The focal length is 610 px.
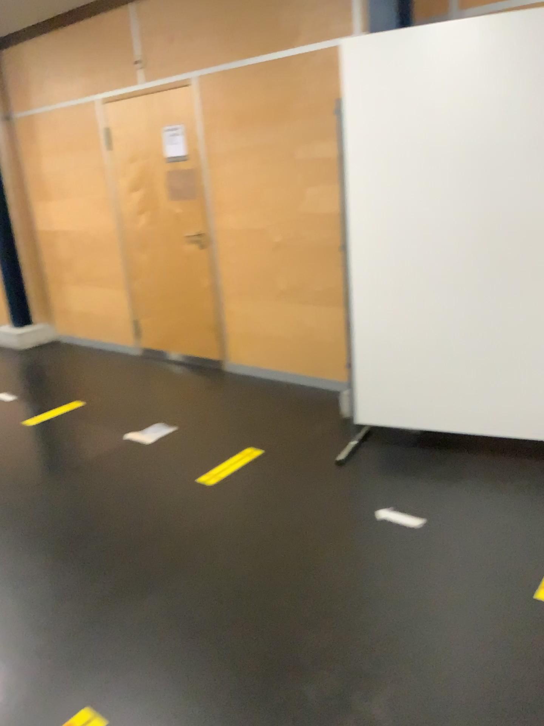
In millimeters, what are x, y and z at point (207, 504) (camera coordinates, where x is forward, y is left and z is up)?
(2750, 290, -679)

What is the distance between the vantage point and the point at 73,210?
4992mm

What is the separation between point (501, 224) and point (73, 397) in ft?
9.93

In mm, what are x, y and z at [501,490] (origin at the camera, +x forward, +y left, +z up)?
(2672, -1018, -598)

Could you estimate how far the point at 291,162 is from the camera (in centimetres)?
375

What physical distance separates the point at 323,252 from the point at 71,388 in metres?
2.10

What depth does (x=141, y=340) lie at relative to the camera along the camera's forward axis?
16.0 feet

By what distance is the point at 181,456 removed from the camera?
3240 millimetres

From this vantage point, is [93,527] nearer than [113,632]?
No

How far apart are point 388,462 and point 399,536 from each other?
627 mm

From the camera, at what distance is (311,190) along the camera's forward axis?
3766mm

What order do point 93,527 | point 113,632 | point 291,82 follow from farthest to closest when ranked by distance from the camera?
point 291,82
point 93,527
point 113,632

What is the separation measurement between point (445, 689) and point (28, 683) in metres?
1.24

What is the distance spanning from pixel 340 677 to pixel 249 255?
292cm

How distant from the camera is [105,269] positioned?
4918 mm

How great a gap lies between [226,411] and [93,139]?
95.5 inches

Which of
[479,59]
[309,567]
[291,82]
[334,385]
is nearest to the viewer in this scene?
[309,567]

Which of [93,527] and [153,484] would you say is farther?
[153,484]

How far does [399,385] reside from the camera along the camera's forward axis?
2.99 meters

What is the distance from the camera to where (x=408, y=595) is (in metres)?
2.08

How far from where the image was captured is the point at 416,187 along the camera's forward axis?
2.67 metres

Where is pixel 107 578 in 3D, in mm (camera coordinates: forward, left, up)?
(2305, 621, -850)

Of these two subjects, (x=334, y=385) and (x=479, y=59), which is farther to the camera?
(x=334, y=385)
